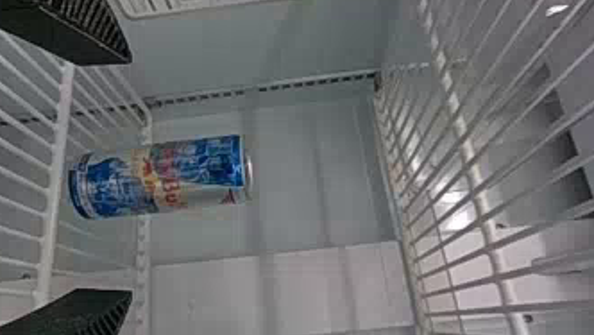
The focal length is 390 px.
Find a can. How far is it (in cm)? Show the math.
Position in the image: (161, 178)
Edge pixels: (156, 143), (164, 211)
Size in the image = √((164 − 156)² + (211 − 143)²) = 68 px
True size ≈ 5.1 cm
Distance = focal length × true size / size in the image = 390 × 5.1 / 68 = 29.2 cm
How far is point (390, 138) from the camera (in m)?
0.434
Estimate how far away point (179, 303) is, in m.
0.400
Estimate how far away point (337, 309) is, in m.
0.385
